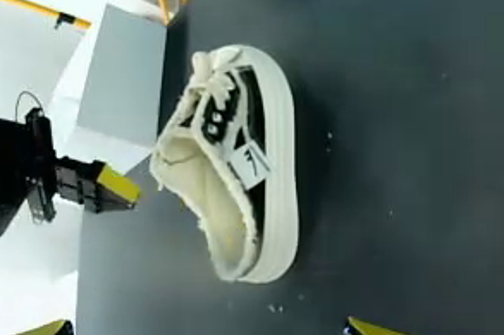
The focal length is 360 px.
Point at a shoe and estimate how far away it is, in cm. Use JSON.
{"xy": [226, 152], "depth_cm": 30.5}
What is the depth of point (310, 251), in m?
0.298
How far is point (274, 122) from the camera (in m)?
0.327
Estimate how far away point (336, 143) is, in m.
0.299
